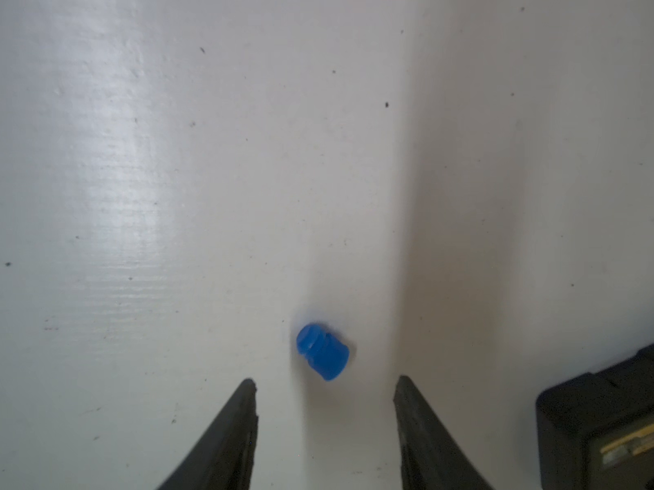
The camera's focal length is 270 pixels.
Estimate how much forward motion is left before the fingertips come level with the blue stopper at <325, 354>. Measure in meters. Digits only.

0.025

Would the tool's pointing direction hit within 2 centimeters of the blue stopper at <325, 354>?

yes

